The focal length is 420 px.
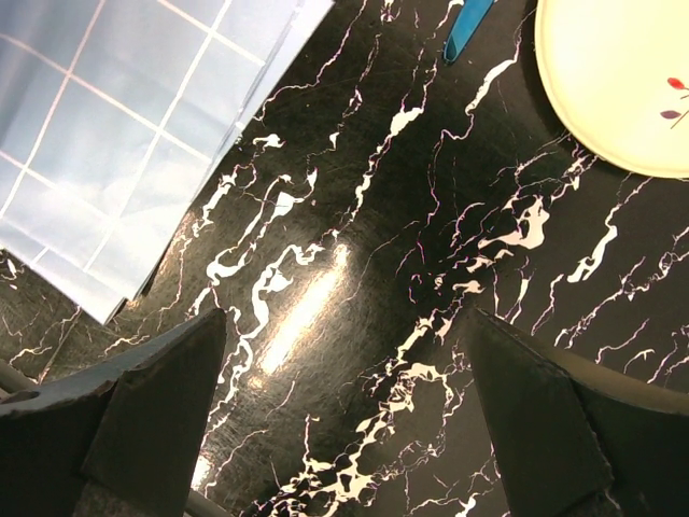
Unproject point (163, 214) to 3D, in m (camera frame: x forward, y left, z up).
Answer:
(0.332, 0.147, 0.038)

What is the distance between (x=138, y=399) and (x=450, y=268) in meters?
0.269

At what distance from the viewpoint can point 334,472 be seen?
14.09 inches

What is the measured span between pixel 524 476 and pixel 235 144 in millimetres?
293

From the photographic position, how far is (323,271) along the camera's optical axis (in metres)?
0.333

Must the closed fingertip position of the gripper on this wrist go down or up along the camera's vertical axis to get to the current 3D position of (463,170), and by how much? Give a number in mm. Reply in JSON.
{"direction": "up", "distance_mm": 88}

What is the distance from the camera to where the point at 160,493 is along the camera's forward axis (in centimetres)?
9.9

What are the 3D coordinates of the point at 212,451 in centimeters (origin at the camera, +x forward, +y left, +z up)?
(36.2, 11.8, -16.3)

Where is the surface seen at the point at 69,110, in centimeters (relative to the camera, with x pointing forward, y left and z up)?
(32.3, 21.7, 11.8)

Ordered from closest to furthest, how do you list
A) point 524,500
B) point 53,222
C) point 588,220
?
1. point 524,500
2. point 588,220
3. point 53,222

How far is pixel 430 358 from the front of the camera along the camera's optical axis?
1.109 feet

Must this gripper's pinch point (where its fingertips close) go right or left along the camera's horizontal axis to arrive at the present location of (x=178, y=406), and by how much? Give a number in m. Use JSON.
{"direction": "left", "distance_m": 0.042}

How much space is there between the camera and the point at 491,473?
1.145 feet

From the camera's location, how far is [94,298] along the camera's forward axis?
0.347m

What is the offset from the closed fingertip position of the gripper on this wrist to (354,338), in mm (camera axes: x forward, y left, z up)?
(190, -7, -41)

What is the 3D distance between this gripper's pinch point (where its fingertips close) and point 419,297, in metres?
0.191

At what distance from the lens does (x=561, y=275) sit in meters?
0.322

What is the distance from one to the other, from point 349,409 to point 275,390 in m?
0.064

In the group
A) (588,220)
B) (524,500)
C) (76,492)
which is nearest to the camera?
(76,492)

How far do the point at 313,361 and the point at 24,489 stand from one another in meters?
0.288

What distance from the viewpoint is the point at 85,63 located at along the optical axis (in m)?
0.318

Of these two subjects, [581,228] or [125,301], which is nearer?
[581,228]

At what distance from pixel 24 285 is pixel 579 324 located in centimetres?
45.4

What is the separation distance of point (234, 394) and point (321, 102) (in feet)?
0.805

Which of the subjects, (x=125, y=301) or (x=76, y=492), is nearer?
(x=76, y=492)

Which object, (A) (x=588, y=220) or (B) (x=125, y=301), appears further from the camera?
(B) (x=125, y=301)

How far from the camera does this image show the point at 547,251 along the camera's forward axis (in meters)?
0.320
